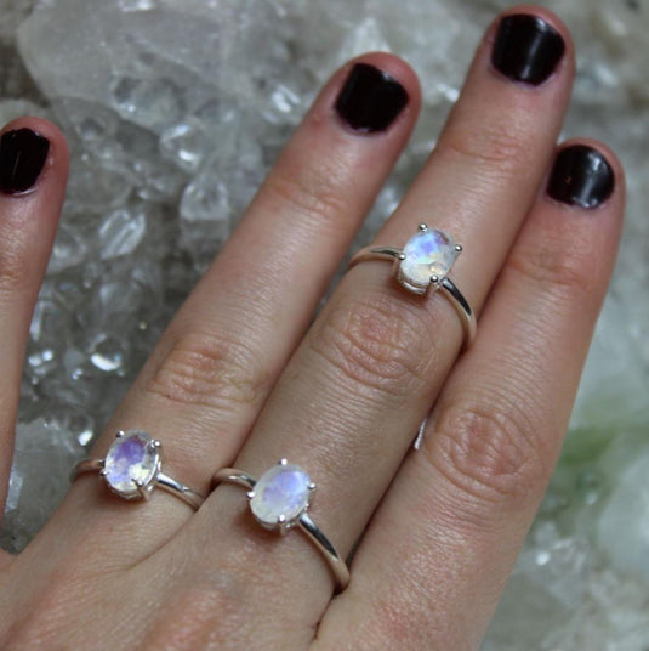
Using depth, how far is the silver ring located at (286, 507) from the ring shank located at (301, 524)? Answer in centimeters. 0.3
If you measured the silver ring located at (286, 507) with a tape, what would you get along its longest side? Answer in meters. 0.019
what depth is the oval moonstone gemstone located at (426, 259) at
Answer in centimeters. 17.6
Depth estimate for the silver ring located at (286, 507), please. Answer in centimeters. 16.6
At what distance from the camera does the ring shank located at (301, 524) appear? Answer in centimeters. 16.8
